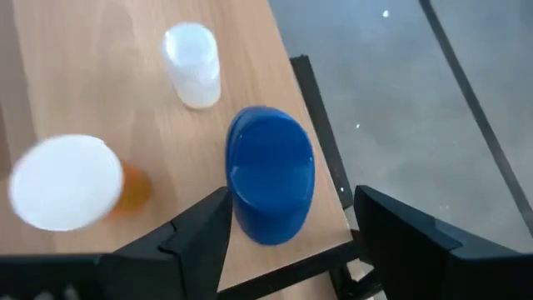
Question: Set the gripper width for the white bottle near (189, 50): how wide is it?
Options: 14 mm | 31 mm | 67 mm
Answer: 31 mm

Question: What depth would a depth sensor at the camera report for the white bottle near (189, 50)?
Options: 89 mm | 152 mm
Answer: 152 mm

